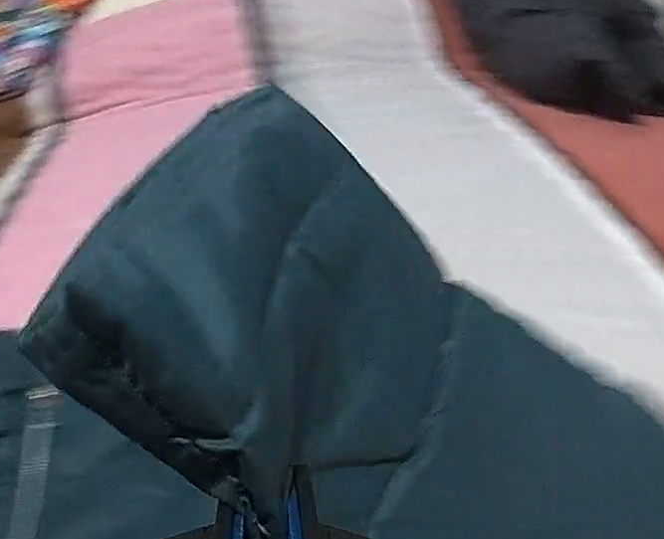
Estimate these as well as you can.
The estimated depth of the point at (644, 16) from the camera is 89 cm.
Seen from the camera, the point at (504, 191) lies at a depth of 64 cm.
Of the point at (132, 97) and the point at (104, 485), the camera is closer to the point at (104, 485).
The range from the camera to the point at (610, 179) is 66 cm.
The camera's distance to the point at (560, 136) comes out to 77 cm.
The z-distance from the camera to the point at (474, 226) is 59 cm.
